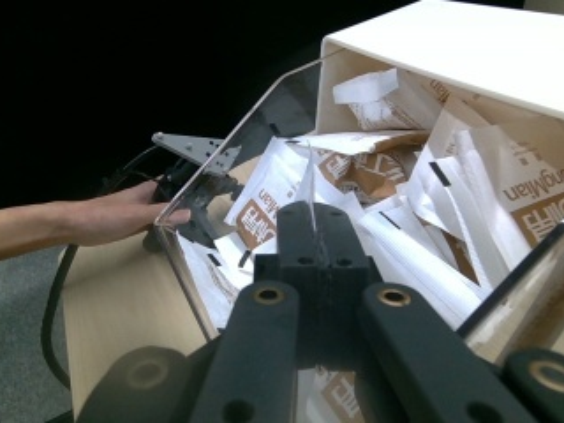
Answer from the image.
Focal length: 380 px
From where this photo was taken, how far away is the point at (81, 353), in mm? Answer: 378 mm
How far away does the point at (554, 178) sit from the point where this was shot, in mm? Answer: 132 mm
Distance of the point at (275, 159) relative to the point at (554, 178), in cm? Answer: 11.0 cm
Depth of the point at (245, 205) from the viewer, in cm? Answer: 18.8 cm
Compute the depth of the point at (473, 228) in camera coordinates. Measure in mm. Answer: 121 mm
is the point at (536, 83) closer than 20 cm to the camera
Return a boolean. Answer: true
